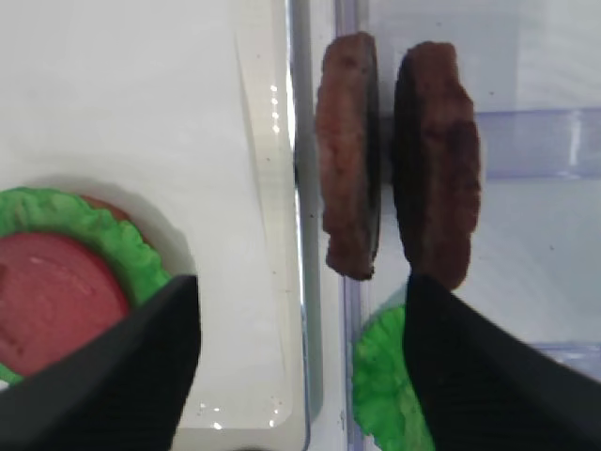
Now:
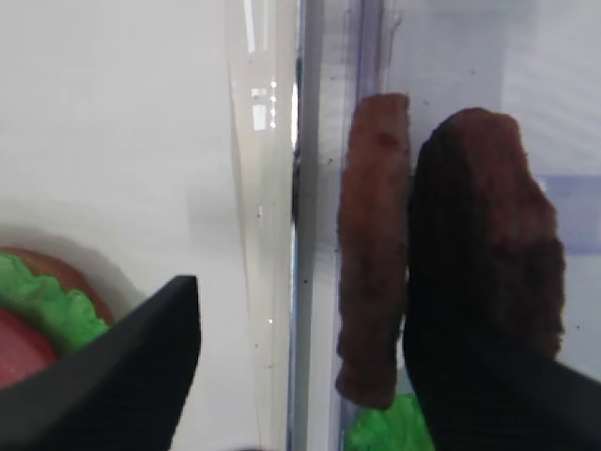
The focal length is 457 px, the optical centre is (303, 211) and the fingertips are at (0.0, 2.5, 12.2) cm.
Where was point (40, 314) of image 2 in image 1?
[100, 243]
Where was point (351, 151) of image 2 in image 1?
[323, 74]
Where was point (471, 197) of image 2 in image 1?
[416, 101]
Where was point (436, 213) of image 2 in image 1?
[401, 132]
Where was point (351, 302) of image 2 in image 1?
[327, 182]
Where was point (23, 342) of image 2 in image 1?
[87, 262]
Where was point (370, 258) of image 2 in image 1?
[336, 144]
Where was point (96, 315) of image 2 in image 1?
[142, 241]
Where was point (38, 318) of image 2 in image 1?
[98, 246]
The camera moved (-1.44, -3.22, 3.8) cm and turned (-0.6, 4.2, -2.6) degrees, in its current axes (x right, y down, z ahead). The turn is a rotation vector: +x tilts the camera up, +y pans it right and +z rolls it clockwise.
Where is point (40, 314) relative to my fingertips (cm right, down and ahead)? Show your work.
Match in image 1: (100, 243)
Lens distortion: small
Corrected for the turn = (100, 243) rotated by (0.6, -4.2, 2.6) degrees = (57, 229)
Disparity in y = 229 − 314 = -85 px
Pixels from centre = 229 − 211 = 18 px
Depth = (focal length × move down − pixels from centre × move ahead) / disparity = (457 × (-3.22) − 18 × 3.8) / (-85) = (-1471.54 − 68.4) / (-85) = -1539.94 / (-85) = 18.1 cm
Right of the camera = (x − centre x) × depth / focal length = (40 − 303) × 18.1 / 457 = -10.4 cm
Down from the camera = (y − centre y) × depth / focal length = (314 − 211) × 18.1 / 457 = 4.1 cm
Offset = (right, down, depth) − fingertips = (-10.4, 4.1, 18.1) − (0.0, 2.5, 12.2) = (-10.4, 1.6, 5.9) cm
Between the fingers? no
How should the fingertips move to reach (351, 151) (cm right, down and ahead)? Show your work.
Match in image 1: (323, 74)
Lens distortion: small
Corrected for the turn = (323, 74) rotated by (0.6, -4.2, 2.6) degrees = (296, 69)
Disparity in y = 69 − 151 = -82 px
Pixels from centre = 69 − 211 = -142 px
Depth = (focal length × move down − pixels from centre × move ahead) / disparity = (457 × (-3.22) − (-142) × 3.8) / (-82) = (-1471.54 − (-539.6)) / (-82) = -931.94 / (-82) = 11.4 cm
Right of the camera = (x − centre x) × depth / focal length = (351 − 303) × 11.4 / 457 = 1.2 cm
Down from the camera = (y − centre y) × depth / focal length = (151 − 211) × 11.4 / 457 = -1.5 cm
Offset = (right, down, depth) − fingertips = (1.2, -1.5, 11.4) − (0.0, 2.5, 12.2) = (1.2, -4.0, -0.8) cm
Between the fingers? no
